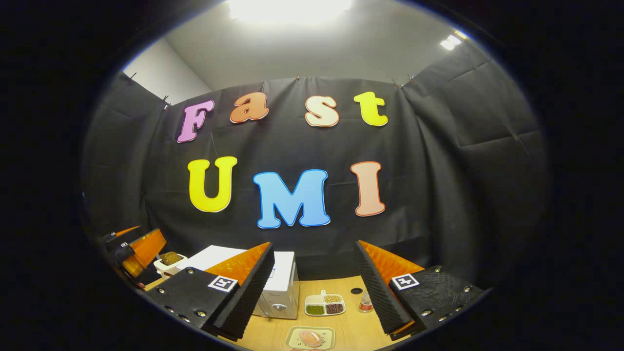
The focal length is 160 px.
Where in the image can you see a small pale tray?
[293, 337]

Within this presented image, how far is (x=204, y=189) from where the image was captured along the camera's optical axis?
0.644 metres

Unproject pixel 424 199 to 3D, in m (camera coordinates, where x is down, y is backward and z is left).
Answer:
(0.128, -0.688, -0.615)

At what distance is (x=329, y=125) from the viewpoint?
2.452 ft

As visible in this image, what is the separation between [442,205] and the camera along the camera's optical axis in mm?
573

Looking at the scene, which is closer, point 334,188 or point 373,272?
point 373,272

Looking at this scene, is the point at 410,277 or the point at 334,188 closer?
the point at 410,277

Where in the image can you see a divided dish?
(323, 304)

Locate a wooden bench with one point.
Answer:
(350, 331)

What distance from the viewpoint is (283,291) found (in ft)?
1.001

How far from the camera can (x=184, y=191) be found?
0.627 metres

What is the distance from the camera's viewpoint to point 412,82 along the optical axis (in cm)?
70.1

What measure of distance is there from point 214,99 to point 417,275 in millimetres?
1165

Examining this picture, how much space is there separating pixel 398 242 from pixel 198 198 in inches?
41.62

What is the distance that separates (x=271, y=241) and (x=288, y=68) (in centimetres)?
202.5

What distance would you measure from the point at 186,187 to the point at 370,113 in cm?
111.9

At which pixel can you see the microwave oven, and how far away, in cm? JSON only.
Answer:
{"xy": [280, 287], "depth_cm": 31.9}

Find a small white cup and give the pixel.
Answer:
(167, 262)

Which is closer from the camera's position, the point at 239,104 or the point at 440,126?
the point at 440,126

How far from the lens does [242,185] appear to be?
66.9 centimetres

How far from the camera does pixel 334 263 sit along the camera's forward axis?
0.633 meters

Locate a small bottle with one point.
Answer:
(363, 303)

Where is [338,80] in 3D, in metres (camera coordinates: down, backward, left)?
(-0.731, -0.824, -0.165)
